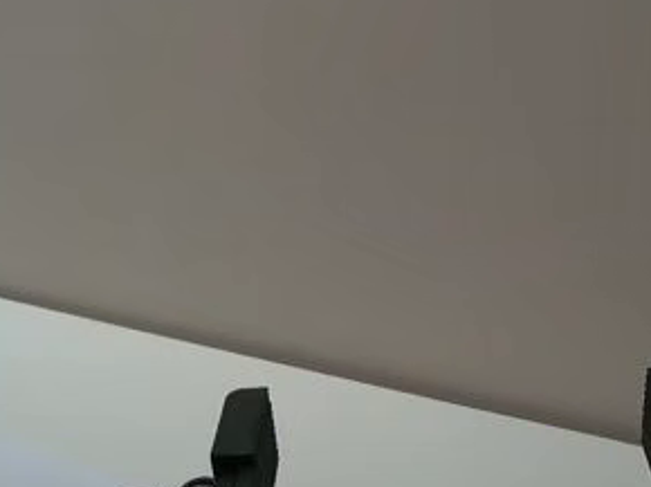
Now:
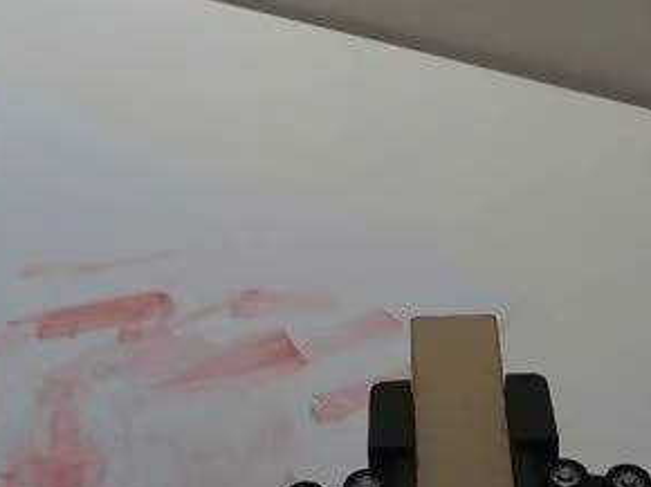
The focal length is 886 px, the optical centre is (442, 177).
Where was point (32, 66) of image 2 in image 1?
out of view
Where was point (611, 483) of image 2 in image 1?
on the gripper
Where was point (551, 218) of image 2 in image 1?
out of view
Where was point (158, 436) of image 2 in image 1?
out of view
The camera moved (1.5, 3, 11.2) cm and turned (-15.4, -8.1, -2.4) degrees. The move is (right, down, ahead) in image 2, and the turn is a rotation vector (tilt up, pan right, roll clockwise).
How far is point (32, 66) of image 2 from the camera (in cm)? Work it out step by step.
Match in image 1: out of view, so can't triangulate
Estimated depth ≈ 39.1 cm
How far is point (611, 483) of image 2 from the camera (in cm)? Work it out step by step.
Match in image 1: it moves with the camera, so can't triangulate
Estimated depth ≈ 14.3 cm
